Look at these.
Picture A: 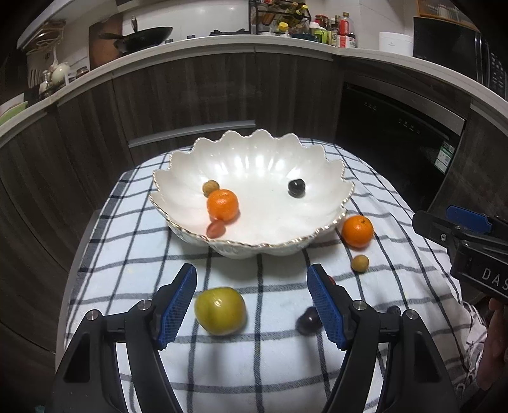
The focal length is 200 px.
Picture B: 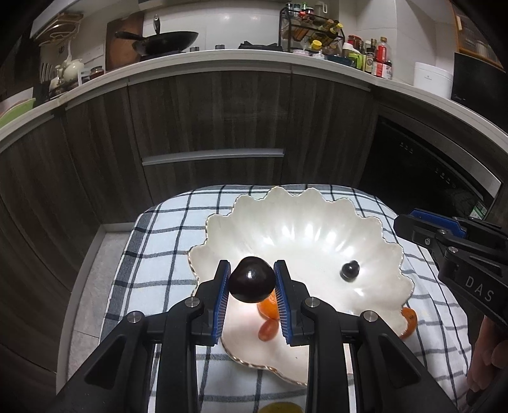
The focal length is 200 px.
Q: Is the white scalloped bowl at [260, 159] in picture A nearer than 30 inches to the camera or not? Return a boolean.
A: true
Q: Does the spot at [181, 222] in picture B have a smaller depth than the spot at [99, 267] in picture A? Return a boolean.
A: false
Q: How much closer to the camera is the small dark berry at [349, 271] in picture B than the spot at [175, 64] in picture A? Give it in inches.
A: 11.4 inches
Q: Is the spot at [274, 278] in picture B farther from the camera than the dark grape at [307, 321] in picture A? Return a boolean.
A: false
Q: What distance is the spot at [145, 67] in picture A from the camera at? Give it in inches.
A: 19.8 inches
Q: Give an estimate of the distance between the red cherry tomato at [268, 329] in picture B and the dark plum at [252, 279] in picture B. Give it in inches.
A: 5.0 inches
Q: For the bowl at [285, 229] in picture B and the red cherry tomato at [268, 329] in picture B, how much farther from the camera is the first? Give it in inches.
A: 5.0 inches
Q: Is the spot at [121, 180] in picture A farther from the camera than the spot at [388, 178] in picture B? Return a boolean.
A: false
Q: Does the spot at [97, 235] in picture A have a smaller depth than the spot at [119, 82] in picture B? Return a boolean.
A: true
